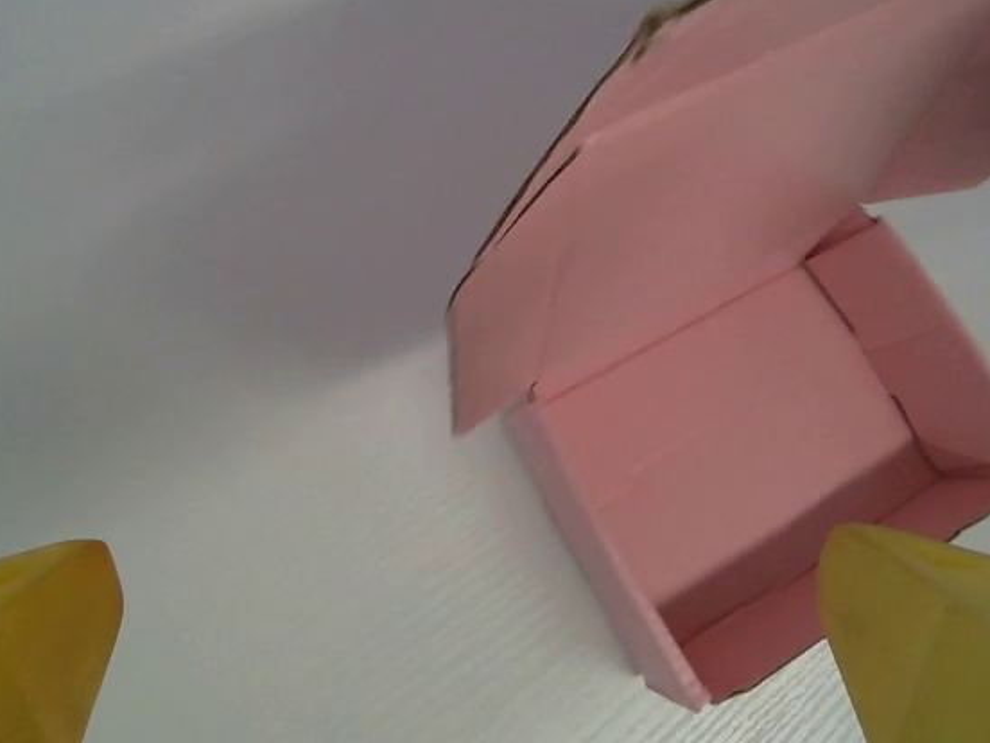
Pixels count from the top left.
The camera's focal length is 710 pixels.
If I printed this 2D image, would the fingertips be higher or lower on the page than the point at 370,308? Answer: lower
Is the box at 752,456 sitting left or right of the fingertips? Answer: right
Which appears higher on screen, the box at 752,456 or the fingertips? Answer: the box at 752,456
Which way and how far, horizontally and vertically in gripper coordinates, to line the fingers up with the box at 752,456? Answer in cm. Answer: right: 11.4 cm, then down: 9.5 cm
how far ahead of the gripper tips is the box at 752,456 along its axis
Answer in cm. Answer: 14.8 cm
